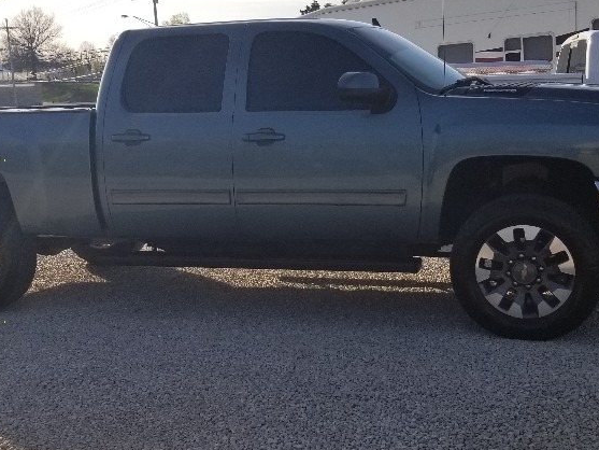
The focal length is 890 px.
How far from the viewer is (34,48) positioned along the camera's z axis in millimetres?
5494

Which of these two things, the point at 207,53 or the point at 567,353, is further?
the point at 207,53

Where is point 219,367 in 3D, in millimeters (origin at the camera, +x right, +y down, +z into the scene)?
(-406, 729, 4582)

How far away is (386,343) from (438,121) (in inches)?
49.9

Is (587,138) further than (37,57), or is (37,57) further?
(37,57)

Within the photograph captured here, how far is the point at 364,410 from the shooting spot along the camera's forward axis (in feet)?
13.0

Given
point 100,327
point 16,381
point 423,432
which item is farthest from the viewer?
point 100,327

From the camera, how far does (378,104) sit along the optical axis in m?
5.00

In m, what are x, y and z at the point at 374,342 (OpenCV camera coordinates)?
(0.42, 0.65, 4.90)

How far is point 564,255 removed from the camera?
472 cm

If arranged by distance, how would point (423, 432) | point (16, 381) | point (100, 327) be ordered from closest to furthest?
point (423, 432) < point (16, 381) < point (100, 327)

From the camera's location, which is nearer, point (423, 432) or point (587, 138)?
point (423, 432)

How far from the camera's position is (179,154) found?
5.34m

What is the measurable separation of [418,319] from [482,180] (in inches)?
36.6

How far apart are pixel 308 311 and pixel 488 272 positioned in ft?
4.18

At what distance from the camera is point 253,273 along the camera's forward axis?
671cm

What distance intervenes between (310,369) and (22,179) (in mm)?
2362

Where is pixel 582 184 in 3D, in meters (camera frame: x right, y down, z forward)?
(1.59, -0.23, 4.93)

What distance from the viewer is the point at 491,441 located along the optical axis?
11.8ft

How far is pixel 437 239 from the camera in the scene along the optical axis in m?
5.08

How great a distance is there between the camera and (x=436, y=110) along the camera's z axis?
493 cm

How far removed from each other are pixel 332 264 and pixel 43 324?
1.86 m

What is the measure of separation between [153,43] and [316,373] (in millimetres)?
2400
